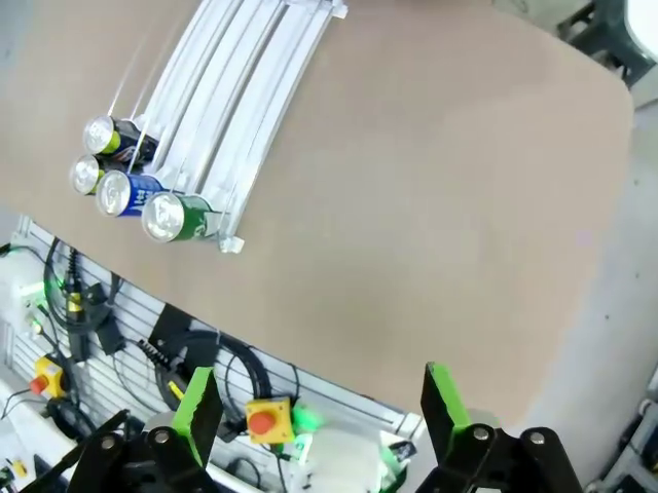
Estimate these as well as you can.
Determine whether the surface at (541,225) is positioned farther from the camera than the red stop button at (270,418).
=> No.
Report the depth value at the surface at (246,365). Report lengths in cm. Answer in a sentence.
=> The camera is separated from the surface at (246,365) by 65.5 cm.
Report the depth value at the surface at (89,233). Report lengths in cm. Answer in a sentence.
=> Measured from the camera, the surface at (89,233) is 52.8 cm away.
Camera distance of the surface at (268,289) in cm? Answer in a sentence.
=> The surface at (268,289) lies at roughly 49.6 cm from the camera.
